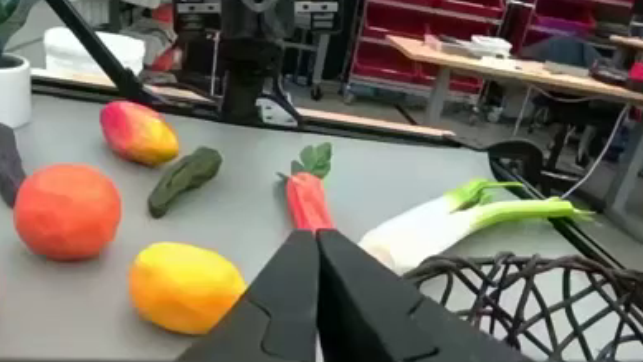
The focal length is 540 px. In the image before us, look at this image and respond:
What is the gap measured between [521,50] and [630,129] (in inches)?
28.08

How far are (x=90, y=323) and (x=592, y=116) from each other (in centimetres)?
321.7

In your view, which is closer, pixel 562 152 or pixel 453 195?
pixel 453 195

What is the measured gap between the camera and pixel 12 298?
1.080 ft

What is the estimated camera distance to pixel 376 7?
4.191 m

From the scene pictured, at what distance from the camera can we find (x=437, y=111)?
2985 mm

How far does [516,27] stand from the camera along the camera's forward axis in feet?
14.575

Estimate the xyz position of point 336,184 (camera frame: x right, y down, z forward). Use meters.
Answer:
(0.015, 0.003, 0.616)

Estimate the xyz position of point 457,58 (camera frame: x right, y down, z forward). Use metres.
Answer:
(0.633, -0.584, 2.604)

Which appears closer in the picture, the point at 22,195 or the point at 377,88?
the point at 22,195

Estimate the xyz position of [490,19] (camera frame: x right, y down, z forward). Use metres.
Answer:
(1.287, -1.258, 4.249)

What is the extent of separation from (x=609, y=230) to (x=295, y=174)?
2.830m

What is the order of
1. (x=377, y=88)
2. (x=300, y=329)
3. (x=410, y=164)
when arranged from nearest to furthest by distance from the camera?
1. (x=300, y=329)
2. (x=410, y=164)
3. (x=377, y=88)

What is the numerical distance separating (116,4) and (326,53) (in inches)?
87.54

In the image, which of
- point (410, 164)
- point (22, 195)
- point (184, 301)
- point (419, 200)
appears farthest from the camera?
point (410, 164)

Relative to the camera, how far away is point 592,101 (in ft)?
10.017

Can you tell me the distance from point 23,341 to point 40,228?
8.1cm

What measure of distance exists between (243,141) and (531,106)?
303.8cm

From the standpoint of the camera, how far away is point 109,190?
1.253 ft

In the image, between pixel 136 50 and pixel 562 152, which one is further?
pixel 562 152

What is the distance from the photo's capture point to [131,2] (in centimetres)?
248.0

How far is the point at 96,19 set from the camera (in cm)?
249.5

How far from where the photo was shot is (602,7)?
14.446ft
